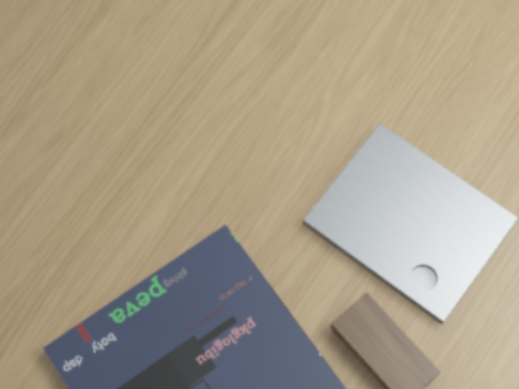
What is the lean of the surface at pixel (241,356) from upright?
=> 90 degrees
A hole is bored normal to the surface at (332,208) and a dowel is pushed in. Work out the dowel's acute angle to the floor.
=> 90 degrees
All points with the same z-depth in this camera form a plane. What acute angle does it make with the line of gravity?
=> 71 degrees
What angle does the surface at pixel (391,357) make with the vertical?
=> 90 degrees
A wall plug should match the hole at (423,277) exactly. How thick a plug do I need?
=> 0.7 inches
